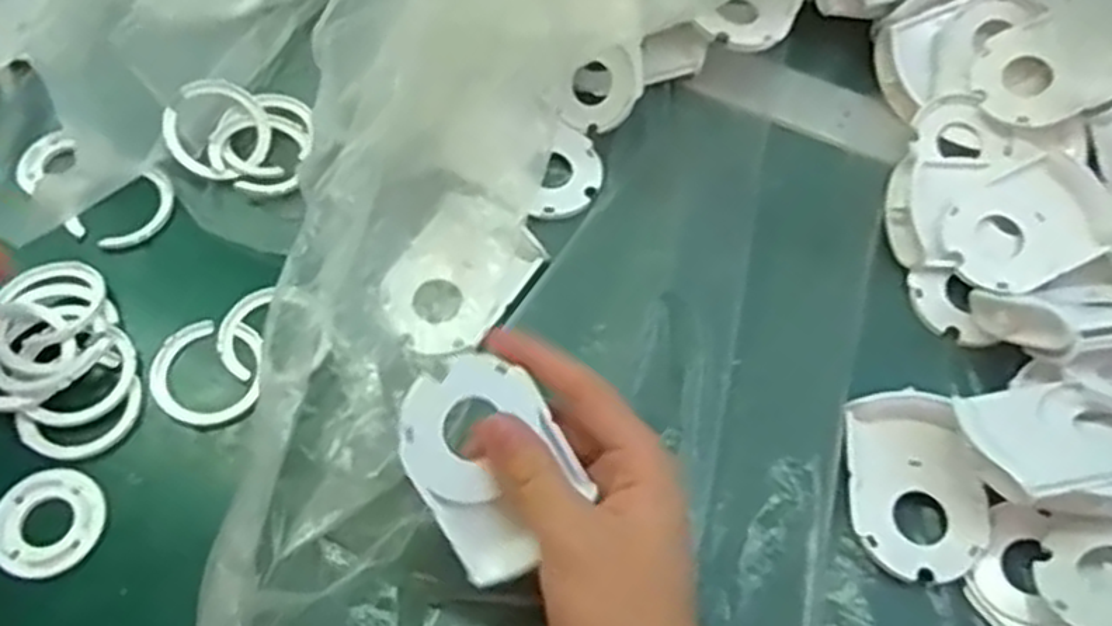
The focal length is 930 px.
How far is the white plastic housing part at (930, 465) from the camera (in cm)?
39.6
